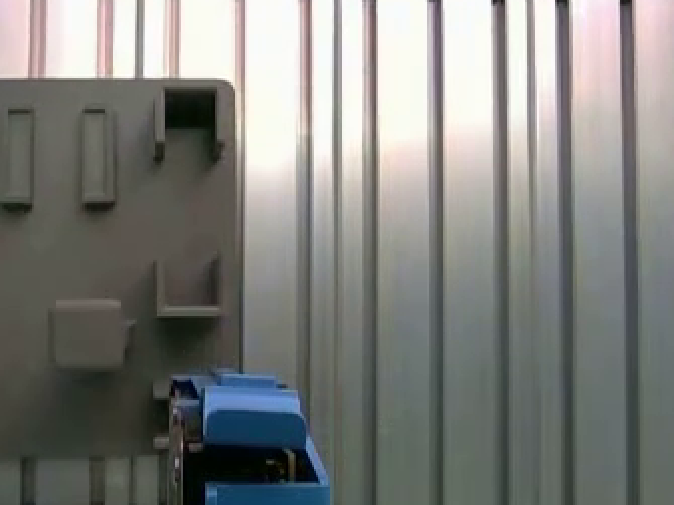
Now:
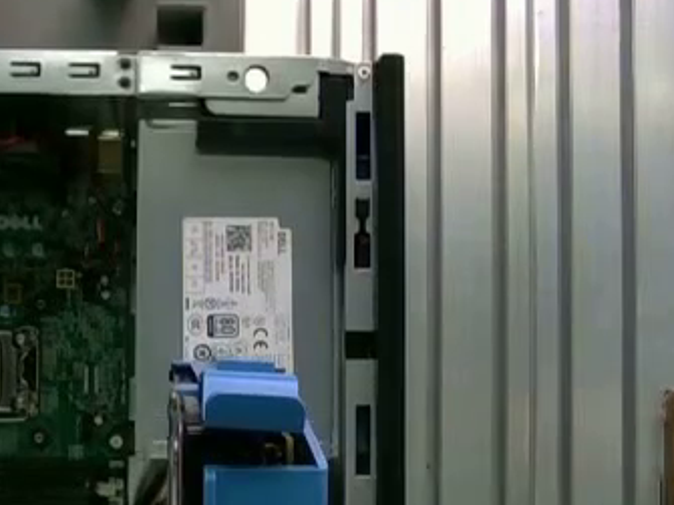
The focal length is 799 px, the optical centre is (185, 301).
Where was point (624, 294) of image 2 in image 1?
out of view
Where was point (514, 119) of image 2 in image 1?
[516, 469]
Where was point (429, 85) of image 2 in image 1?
[430, 436]
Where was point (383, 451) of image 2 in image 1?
out of view
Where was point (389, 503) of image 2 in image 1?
out of view
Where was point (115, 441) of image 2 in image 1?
out of view
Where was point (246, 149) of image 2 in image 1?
out of view
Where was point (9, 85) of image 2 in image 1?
out of view
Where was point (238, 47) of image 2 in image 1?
hidden
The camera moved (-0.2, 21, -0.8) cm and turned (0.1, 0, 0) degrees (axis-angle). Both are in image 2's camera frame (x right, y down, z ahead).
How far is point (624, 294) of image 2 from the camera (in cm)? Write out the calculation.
Same point in image 1: out of view, so can't triangulate
Depth by eye ≈ 47.6 cm
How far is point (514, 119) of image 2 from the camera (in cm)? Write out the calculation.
Same point in image 1: (516, 469)
Lens distortion: small
Without the rotation = (516, 469) rotated by (-0.1, 0, 0) degrees = (516, 470)
Shift in y = 470 − 119 = 351 px
Pixels from centre = 470 − 301 = 169 px
Depth = (focal length × move down − pixels from centre × move ahead) / shift = (799 × 21 − 169 × (-0.8)) / 351 = (16779 − (-135.2)) / 351 = 16914.2 / 351 = 48.2 cm
